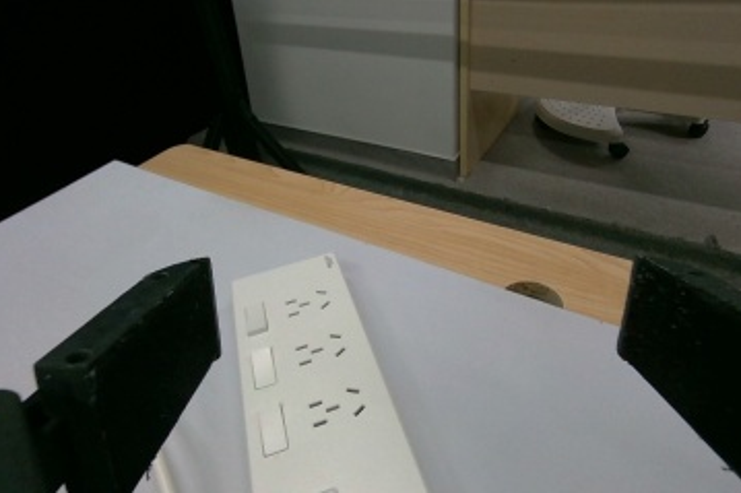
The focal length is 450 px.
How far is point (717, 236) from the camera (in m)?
1.268
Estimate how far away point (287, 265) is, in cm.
39.8
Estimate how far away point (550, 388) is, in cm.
28.2
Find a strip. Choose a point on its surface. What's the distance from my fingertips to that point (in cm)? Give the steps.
Where the fingertips would meet: pixel (414, 271), depth ≈ 11.2 cm
Strip: pixel (316, 397), depth ≈ 26.6 cm
Forward = object depth − fingertip depth = 26.6 − 11.2 = 15.4 cm
Right of the fingertips ≈ -4.6 cm
Down from the fingertips ≈ 8.4 cm
Straight-line distance = √(forward² + right² + down²) = √(15.4² + (-4.6)² + 8.4²) = 18.1 cm
